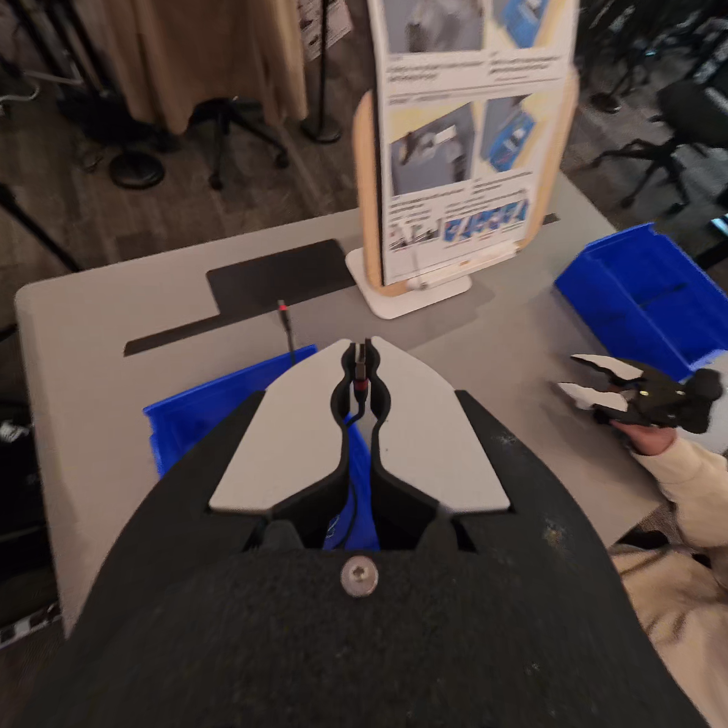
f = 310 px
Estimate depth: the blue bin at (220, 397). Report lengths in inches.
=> Around 16.0 inches.
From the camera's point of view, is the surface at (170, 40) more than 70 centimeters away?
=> yes
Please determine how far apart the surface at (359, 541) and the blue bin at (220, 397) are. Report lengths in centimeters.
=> About 27.0 centimeters, straight-line.
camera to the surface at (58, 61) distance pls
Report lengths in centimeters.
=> Its depth is about 165.3 centimeters.
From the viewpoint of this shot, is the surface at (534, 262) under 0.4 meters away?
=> no
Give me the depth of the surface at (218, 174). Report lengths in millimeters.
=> About 1515 millimeters.
